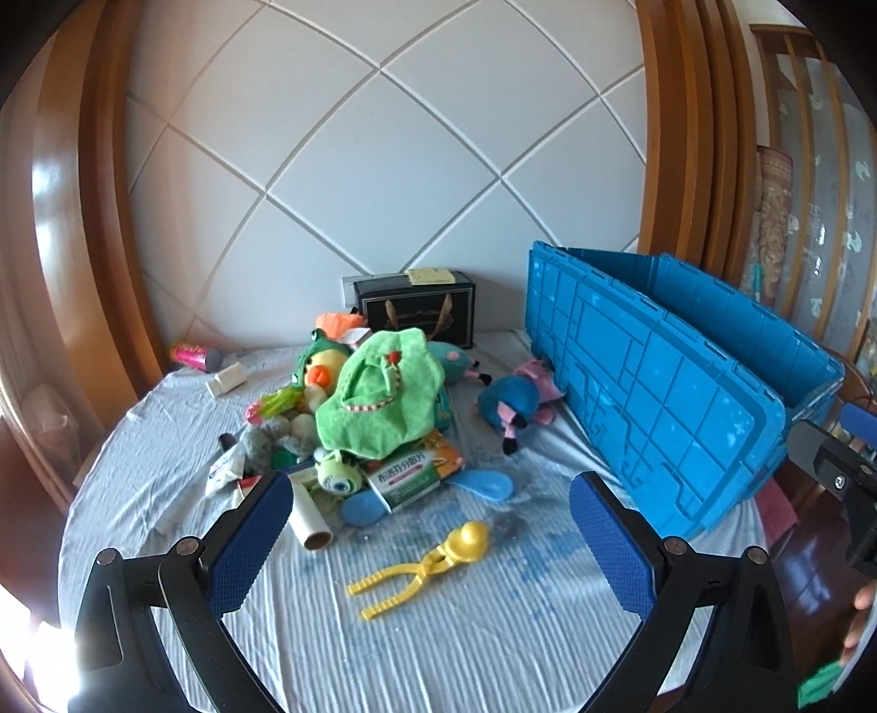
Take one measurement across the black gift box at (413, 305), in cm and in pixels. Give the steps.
Actual size ≈ 29.8 cm
Endpoints: (356, 303), (474, 309)
Apparent size = sqrt((474 - 356)^2 + (309 - 303)^2) = 118 px
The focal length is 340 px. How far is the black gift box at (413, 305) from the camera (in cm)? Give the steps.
Distance = focal length * actual size / apparent size = 340 * 29.8 / 118 = 85.9 cm
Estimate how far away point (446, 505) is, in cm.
49.7
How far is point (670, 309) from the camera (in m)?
0.710
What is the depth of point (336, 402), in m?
0.517
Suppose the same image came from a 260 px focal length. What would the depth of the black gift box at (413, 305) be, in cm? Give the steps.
Distance = focal length * actual size / apparent size = 260 * 29.8 / 118 = 65.7 cm
